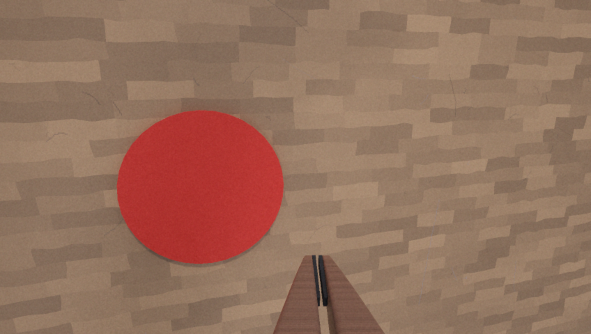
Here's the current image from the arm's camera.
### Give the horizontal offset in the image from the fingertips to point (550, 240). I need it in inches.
9.0 inches right.

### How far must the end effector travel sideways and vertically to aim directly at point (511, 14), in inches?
5.8 inches right, then 3.4 inches up.

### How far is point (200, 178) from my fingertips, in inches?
4.0 inches.

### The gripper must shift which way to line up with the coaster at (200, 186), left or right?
Left.

